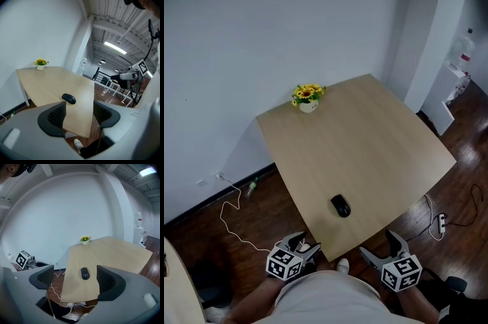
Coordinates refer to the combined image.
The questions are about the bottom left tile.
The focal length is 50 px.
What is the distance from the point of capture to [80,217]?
0.946m

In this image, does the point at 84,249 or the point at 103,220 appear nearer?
the point at 84,249

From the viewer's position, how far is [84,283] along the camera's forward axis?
0.927ft

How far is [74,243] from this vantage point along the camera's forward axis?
1100 millimetres

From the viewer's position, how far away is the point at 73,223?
966mm

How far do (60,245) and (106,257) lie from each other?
974mm

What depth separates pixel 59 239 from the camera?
1.032m

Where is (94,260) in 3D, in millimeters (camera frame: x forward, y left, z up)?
(482, -153, -181)

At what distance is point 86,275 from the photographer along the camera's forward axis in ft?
1.026

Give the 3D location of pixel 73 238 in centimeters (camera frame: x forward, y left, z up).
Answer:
(106.1, 16.0, 12.5)

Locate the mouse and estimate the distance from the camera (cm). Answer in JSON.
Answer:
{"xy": [85, 273], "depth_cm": 32.4}

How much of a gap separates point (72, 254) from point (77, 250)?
105 millimetres

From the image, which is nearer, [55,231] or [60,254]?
[55,231]

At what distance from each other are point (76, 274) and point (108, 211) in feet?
4.761

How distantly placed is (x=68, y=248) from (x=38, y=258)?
3.464ft

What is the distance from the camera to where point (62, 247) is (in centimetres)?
109.9

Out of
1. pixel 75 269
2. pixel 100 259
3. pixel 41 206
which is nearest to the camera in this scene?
pixel 75 269
